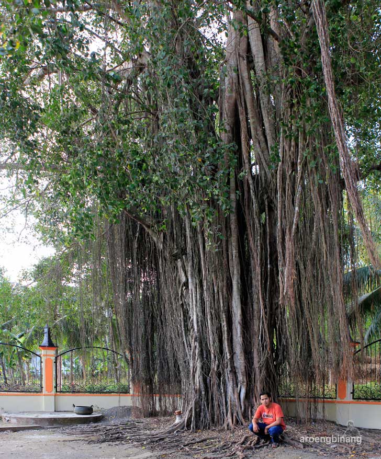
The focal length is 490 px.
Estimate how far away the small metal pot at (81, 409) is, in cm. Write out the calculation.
Opposite edges: (73, 409), (93, 410)
True span ≈ 30.8 cm
Span in pixels = √((93 - 73)² + (410 - 409)²) = 20 px
Distance from the camera = focal length · true span / span in pixels = 490 · 30.8 / 20 = 754.6 cm
